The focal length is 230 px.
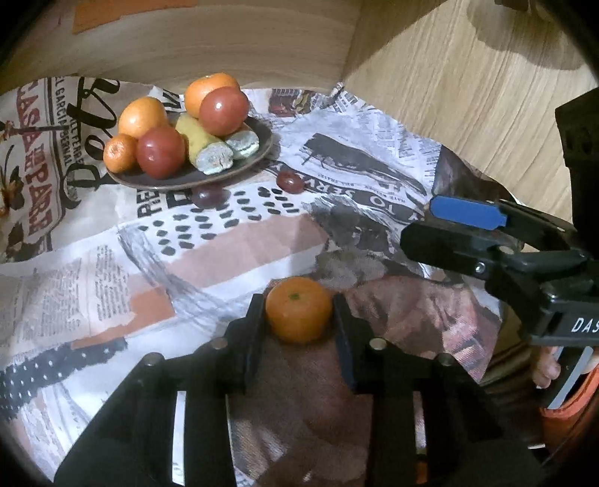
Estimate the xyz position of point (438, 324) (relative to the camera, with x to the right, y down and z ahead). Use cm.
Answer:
(9.5, 5.7, 13.0)

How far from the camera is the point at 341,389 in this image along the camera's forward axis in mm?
101

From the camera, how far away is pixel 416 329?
0.125m

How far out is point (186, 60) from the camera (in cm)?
25.0

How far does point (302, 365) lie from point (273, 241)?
3.44 inches

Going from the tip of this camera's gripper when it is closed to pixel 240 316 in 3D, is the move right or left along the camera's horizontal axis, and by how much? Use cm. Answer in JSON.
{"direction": "left", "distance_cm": 3.3}

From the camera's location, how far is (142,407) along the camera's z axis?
4.3 centimetres

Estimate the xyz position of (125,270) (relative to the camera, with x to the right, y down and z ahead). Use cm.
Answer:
(-11.9, 2.0, 12.3)

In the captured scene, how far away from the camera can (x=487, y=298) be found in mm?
146

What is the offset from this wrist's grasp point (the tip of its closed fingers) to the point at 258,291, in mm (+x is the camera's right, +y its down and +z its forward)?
(-25, -5, 4)

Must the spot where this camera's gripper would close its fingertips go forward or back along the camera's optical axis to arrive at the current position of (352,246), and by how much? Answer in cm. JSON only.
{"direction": "forward", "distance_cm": 3.8}

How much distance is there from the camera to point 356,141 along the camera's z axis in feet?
1.063

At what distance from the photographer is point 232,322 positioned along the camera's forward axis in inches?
3.72

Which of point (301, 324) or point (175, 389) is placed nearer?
point (175, 389)

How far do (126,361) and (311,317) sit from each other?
10.5cm

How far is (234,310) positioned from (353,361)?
77 mm

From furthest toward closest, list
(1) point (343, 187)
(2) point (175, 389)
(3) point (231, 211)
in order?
(1) point (343, 187)
(3) point (231, 211)
(2) point (175, 389)

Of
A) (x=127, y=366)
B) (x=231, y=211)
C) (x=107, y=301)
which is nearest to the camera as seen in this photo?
(x=127, y=366)

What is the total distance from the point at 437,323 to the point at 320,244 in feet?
0.336

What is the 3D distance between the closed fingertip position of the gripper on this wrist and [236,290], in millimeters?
38

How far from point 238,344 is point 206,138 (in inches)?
6.98

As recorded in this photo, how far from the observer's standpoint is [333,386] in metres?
0.102

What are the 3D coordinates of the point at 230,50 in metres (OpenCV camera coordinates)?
(-0.116, -0.318, 0.272)

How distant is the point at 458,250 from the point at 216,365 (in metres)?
0.100

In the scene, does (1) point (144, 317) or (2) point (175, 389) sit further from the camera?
(1) point (144, 317)

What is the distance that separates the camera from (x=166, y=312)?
113 mm
